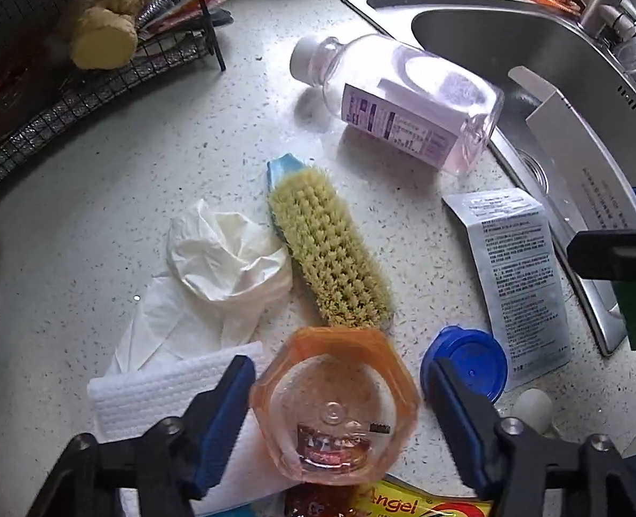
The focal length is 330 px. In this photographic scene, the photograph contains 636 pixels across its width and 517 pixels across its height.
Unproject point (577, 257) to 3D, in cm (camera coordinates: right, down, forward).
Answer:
(9.5, -0.1, 9.1)

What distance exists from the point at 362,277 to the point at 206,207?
8.7 cm

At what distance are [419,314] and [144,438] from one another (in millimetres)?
140

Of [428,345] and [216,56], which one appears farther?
[216,56]

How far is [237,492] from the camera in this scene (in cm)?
11.4

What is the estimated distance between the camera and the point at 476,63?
37.9cm

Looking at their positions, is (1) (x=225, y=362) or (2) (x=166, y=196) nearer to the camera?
(1) (x=225, y=362)

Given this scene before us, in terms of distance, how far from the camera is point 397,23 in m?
0.259

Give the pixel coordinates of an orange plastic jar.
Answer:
(337,405)

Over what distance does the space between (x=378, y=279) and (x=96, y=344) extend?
6.51 inches

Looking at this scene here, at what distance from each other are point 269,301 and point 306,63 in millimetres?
147

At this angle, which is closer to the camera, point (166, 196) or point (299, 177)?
point (299, 177)

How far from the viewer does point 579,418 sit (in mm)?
137

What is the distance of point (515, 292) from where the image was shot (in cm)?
15.6

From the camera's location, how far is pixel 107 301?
6.46 inches

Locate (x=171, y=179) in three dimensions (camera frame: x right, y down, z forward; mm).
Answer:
(-95, -52, 190)

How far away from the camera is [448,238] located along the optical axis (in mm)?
178

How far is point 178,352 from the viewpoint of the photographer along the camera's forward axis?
0.155m
